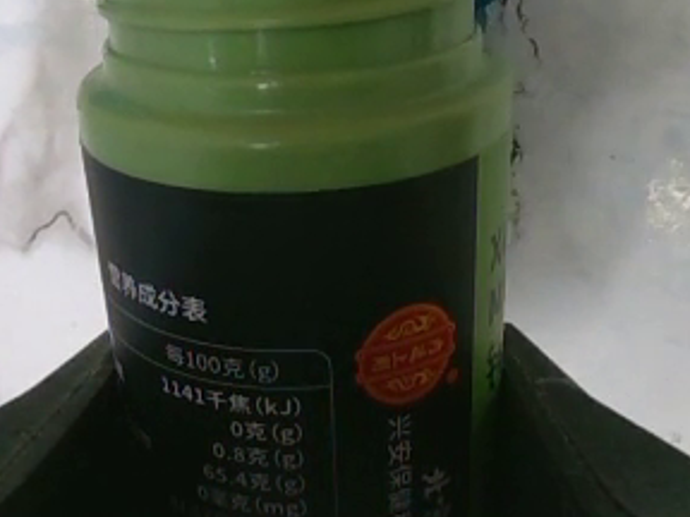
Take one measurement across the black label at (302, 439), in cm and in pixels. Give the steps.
Real size ≈ 3.8 cm
Edges: (141, 440), (467, 438)
Size in pixels = √((467 − 141)² + (440 − 438)²) = 326 px
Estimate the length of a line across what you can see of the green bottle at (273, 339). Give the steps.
Real size ≈ 4.5 cm
Edges: (113, 339), (499, 339)
Size in pixels = 499 − 113 = 386 px
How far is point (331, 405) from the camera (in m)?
0.100
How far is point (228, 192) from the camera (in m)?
0.092
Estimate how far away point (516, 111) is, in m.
0.163
